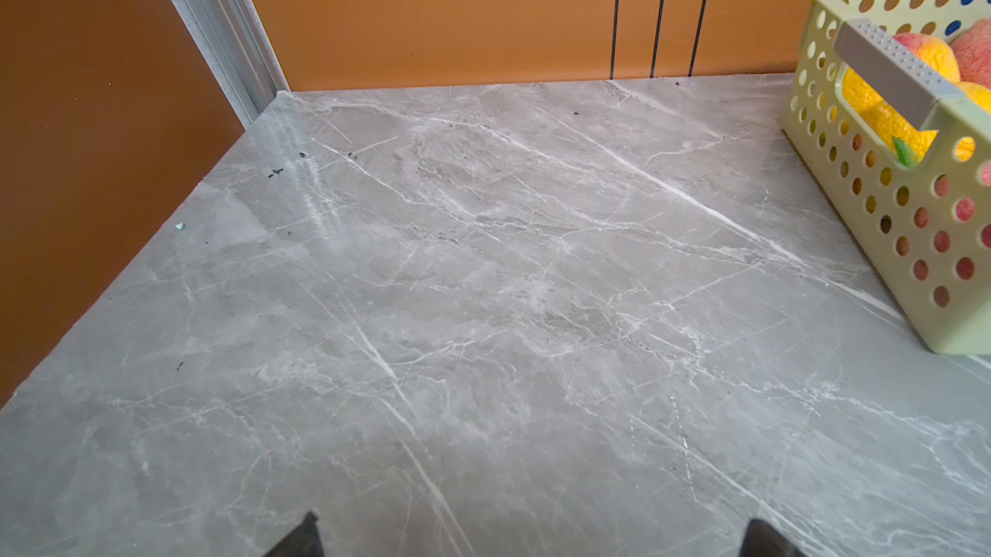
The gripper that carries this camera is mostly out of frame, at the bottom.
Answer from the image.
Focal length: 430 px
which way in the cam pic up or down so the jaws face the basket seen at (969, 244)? up
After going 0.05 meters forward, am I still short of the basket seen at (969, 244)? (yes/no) Yes
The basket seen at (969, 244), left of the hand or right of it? right
